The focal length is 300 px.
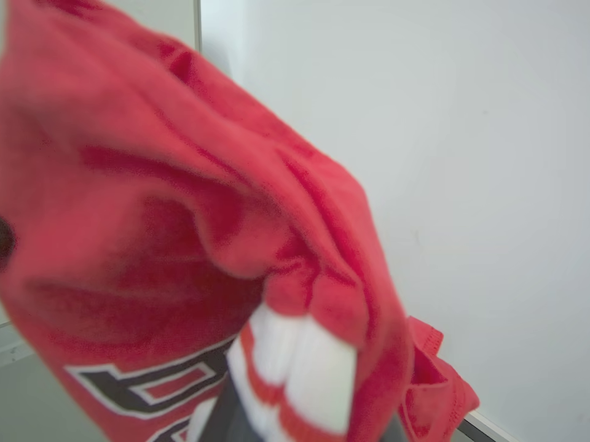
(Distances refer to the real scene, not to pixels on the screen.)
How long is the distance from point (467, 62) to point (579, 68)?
14.9cm

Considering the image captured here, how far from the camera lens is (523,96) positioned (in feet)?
1.33

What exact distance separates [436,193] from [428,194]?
0.051 feet

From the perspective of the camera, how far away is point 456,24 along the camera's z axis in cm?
46.1

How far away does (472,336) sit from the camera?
1.716 feet

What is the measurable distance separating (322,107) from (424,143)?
0.931 feet

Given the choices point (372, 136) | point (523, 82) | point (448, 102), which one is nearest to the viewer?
point (523, 82)

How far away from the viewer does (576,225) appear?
1.242 ft

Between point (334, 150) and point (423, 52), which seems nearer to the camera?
point (423, 52)

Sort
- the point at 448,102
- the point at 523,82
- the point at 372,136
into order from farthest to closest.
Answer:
the point at 372,136 → the point at 448,102 → the point at 523,82

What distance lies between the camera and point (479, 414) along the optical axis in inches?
20.74

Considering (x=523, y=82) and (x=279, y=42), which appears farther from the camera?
(x=279, y=42)

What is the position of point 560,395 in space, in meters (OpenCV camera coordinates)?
(0.426, 0.278, 0.418)

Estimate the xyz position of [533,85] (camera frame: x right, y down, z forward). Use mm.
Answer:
(325, -188, 395)

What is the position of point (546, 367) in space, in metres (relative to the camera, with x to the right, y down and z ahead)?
(0.406, 0.236, 0.431)

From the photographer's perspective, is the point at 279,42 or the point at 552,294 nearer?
the point at 552,294

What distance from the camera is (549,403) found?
0.43 m

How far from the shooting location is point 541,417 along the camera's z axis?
0.44 metres

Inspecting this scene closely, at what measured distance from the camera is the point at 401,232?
0.61m

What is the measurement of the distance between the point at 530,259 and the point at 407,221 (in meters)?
0.22

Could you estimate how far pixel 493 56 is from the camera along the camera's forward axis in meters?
0.43

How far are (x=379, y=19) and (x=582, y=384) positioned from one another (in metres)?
0.70

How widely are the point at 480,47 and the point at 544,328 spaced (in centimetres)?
44.4
